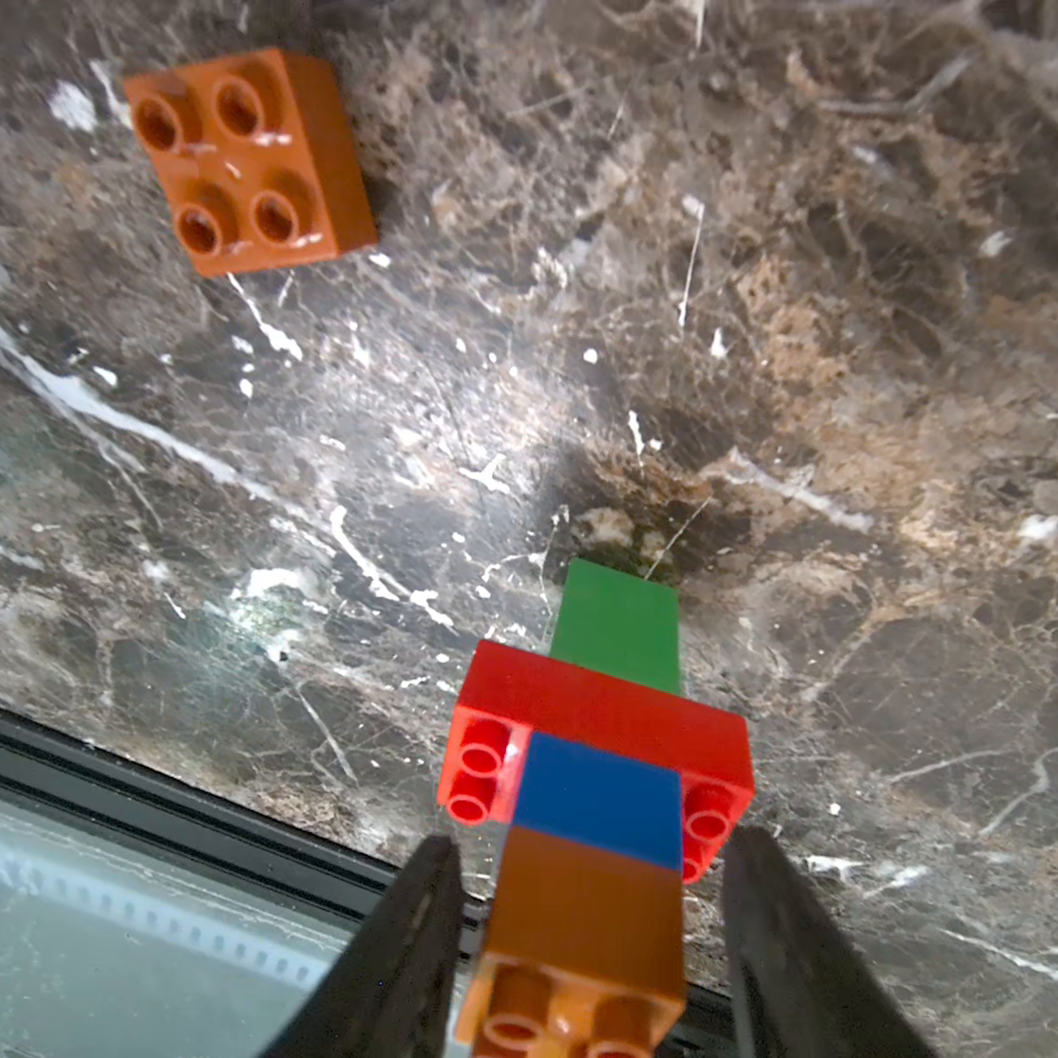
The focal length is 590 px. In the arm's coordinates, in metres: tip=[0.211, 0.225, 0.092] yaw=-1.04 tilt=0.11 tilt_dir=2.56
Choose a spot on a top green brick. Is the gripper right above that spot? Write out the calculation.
Top green brick: at (618, 619)
Going straight down, the gripper lands at: (616, 702)
Gap right in the picture ≈ -0.002 m
Gap up in the picture ≈ -0.003 m
Picture right, in the arm's axes = (cos(yaw), sin(yaw)) = (cos(-1.04), sin(-1.04)) = (0.506, -0.862)
Picture up, in the arm's axes = (-sin(yaw), cos(yaw)) = (0.862, 0.506)
Move = gap right · picture right + gap up · picture up = -0.002 · (0.506, -0.862) + (-0.003) · (0.862, 0.506) = (-0.004, 0.000) m
Target = tip + move = (0.211, 0.225) + (-0.004, 0.000) = (0.207, 0.225) m
Distance to move = √((-0.004)² + 0.000²) = 0.004 m
Lined up (within 0.02 m)? 0.004 < 0.02, so yes
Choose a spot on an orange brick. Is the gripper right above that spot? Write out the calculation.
Orange brick: at (242, 126)
Going straight down, the gripper lands at: (616, 702)
Gap right in the picture ≈ -0.071 m
Gap up in the picture ≈ 0.098 m
Picture right, in the arm's axes = (cos(yaw), sin(yaw)) = (cos(-1.04), sin(-1.04)) = (0.506, -0.862)
Picture up, in the arm's axes = (-sin(yaw), cos(yaw)) = (0.862, 0.506)
Move = gap right · picture right + gap up · picture up = -0.071 · (0.506, -0.862) + 0.098 · (0.862, 0.506) = (0.049, 0.111) m
Target = tip + move = (0.211, 0.225) + (0.049, 0.111) = (0.260, 0.336) m
Distance to move = √(0.049² + 0.111²) = 0.121 m
Lined up (within 0.02 m)? 0.121 ≥ 0.02, so no
